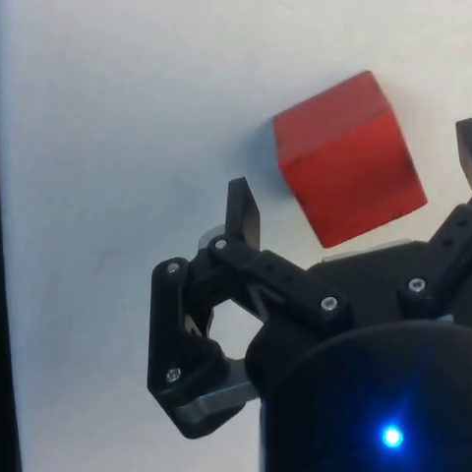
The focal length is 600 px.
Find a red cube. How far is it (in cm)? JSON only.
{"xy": [344, 159], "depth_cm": 23.3}
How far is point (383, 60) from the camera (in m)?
0.27
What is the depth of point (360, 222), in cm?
25.1
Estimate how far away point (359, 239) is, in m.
0.32
